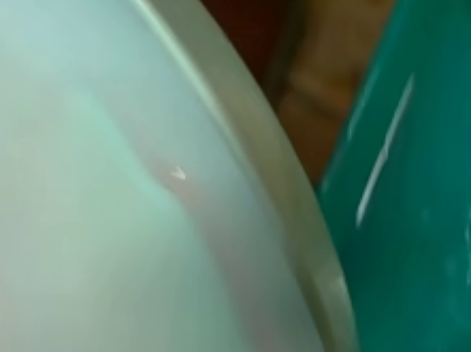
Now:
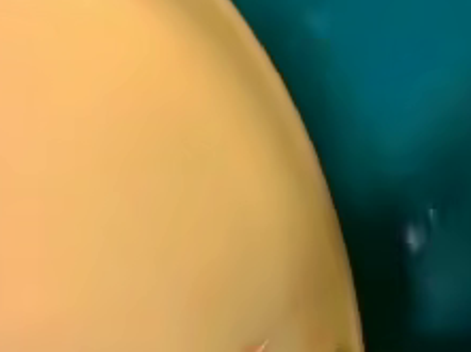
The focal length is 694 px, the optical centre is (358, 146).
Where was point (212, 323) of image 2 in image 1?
out of view
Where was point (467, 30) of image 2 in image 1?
out of view
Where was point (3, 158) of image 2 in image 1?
out of view
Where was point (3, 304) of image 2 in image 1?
out of view
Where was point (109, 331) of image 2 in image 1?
out of view
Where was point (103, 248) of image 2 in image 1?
out of view
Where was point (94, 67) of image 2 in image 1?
out of view
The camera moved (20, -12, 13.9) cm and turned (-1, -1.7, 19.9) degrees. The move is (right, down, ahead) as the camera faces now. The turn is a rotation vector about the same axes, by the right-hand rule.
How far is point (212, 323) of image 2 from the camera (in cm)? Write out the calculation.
In image 1: out of view, so can't triangulate
Depth by eye ≈ 10.5 cm
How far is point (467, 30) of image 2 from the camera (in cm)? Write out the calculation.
In image 1: out of view, so can't triangulate
Depth by eye ≈ 11.2 cm
